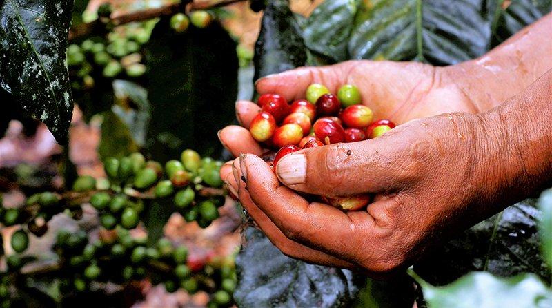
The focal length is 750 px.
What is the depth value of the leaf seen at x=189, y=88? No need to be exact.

~47 cm

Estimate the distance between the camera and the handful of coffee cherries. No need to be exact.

~41 cm

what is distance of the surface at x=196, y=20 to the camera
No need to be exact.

~46 cm

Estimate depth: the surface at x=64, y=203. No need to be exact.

~43 cm

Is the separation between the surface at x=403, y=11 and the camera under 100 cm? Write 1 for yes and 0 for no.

1

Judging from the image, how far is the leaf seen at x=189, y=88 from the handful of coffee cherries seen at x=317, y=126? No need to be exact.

~10 cm

